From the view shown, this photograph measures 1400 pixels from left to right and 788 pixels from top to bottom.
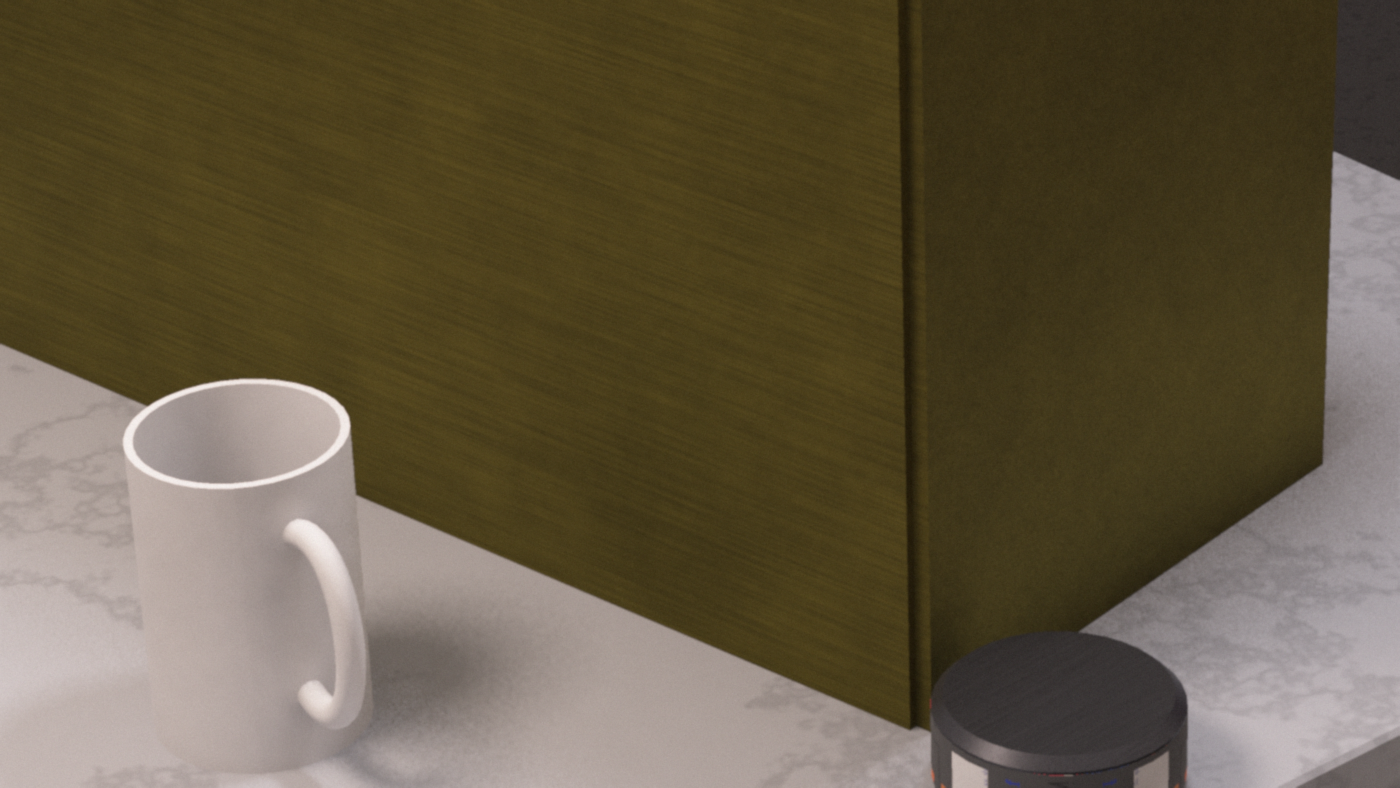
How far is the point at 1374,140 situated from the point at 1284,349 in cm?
200.3

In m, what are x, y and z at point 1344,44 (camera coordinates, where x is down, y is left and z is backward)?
(-0.292, -0.539, -3.779)

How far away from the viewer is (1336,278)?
5.991ft

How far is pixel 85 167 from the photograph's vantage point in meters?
1.733

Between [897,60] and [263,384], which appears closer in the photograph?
[897,60]

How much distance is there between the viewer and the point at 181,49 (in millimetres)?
1665

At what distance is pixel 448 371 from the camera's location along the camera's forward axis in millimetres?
1633

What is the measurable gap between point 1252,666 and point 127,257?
468 millimetres

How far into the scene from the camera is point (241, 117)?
165.7cm

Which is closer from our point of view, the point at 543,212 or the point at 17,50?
the point at 543,212

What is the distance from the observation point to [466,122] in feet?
5.162

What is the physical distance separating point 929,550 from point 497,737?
16.5 cm

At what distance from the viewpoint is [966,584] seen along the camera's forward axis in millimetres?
1529

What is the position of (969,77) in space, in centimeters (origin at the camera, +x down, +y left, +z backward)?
(-10.1, -8.6, -144.3)

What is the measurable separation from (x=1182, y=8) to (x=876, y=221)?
147 mm

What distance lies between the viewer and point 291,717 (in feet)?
5.003

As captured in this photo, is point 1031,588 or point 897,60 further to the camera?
point 1031,588
